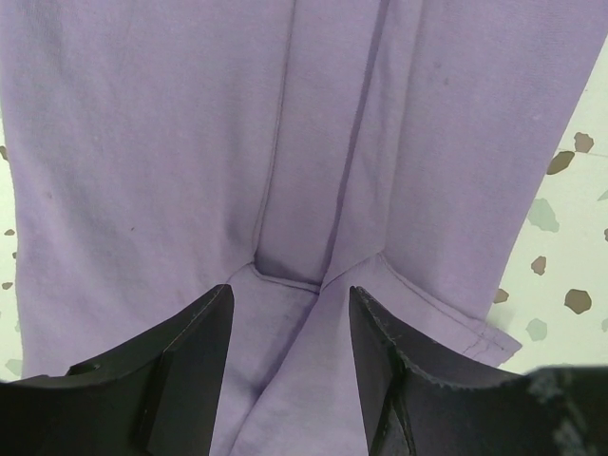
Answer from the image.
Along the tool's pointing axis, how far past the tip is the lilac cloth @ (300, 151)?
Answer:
Along the tool axis, the lilac cloth @ (300, 151) sits beyond the tool tip by 5.9 centimeters.
